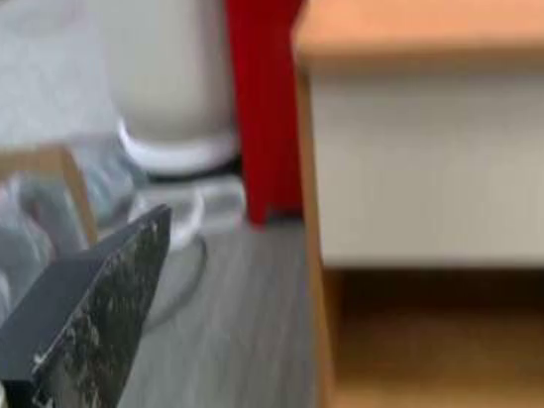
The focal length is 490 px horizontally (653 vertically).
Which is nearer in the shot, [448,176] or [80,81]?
[448,176]

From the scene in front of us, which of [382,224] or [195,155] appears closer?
[382,224]

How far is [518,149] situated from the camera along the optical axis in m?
0.38

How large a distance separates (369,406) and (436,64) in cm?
36.8

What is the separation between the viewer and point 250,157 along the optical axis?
1.01m

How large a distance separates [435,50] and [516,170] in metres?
0.11

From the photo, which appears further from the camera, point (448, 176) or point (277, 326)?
point (277, 326)

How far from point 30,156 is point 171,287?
0.29 metres

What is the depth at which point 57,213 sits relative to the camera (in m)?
0.84

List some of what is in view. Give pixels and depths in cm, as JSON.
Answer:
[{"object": "table", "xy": [543, 3], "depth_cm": 40.5}]

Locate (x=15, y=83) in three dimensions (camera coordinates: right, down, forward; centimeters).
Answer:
(-98.3, -34.9, 198.9)

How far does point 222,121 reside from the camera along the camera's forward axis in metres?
1.13

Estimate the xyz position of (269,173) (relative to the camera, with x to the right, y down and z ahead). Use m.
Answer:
(-0.003, -0.047, 1.017)

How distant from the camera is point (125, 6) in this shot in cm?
100.8

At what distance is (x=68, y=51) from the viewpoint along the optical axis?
219.9 centimetres

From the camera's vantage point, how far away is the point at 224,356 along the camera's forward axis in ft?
2.65

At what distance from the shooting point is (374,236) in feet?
1.45

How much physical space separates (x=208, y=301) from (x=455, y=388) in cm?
46.5
